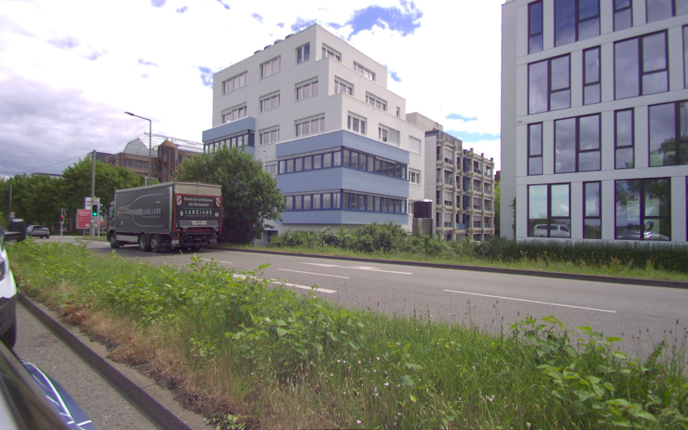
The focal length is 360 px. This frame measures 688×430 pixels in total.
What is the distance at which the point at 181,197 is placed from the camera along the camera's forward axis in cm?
1629

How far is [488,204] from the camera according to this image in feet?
255

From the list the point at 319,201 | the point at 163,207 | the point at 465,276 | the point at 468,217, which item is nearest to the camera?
the point at 465,276

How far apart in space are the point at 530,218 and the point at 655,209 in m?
5.52

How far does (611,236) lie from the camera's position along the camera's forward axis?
1823 centimetres

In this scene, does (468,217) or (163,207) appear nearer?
(163,207)

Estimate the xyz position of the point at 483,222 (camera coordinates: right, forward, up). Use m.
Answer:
(29.47, 72.67, -1.72)

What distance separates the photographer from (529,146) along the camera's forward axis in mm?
20853

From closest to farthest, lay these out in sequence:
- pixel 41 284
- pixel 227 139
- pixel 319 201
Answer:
1. pixel 41 284
2. pixel 319 201
3. pixel 227 139

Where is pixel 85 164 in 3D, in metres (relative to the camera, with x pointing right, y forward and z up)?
(-49.37, 69.73, 9.32)

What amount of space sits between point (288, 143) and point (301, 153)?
2.23 m

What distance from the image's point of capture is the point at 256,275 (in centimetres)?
1035

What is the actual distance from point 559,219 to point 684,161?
5679 mm

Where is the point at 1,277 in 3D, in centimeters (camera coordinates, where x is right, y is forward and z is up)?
(-363, 384, -66)

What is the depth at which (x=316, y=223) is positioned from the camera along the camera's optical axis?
32.6 meters

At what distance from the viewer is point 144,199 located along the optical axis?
744 inches

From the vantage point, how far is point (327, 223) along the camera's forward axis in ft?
104

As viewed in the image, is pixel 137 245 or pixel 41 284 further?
pixel 137 245

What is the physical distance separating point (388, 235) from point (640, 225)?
40.9ft

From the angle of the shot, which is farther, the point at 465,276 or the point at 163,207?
the point at 163,207

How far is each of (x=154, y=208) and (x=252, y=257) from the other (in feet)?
20.5

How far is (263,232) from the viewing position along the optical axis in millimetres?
22223

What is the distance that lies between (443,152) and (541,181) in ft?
129
